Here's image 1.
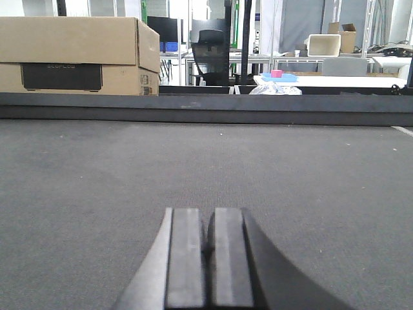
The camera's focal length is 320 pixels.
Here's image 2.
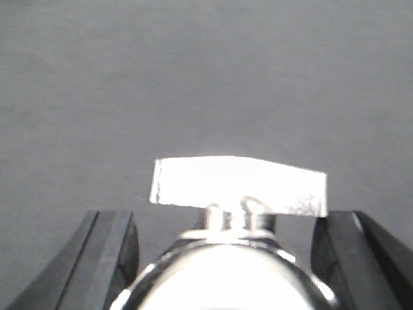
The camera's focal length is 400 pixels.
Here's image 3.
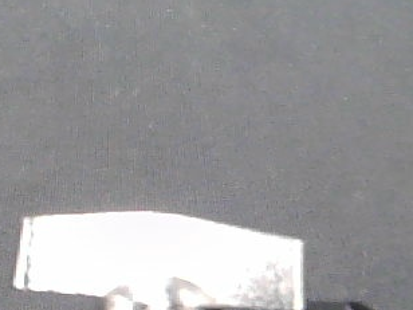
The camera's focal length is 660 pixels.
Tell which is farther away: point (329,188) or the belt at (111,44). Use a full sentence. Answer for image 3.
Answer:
When point (329,188) and the belt at (111,44) are compared by camera distance, the farther is the belt at (111,44).
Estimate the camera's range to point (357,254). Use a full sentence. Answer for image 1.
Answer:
Relative to the camera, point (357,254) sits at a depth of 0.361 m.
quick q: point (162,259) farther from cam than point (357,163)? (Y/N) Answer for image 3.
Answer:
N
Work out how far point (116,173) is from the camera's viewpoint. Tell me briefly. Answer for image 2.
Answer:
Point (116,173) appears at a camera distance of 0.476 m.
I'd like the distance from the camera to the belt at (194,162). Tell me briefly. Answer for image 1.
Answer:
The scene depth at the belt at (194,162) is 0.630 m.
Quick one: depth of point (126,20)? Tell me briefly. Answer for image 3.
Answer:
Point (126,20) lies at roughly 0.662 m from the camera.
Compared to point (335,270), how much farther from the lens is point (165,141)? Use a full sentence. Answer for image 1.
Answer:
The distance from the camera to point (165,141) exceeds that to point (335,270) by 0.418 m.
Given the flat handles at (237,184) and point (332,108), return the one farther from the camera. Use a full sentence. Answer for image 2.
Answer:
Of the flat handles at (237,184) and point (332,108), the one with the larger depth is point (332,108).
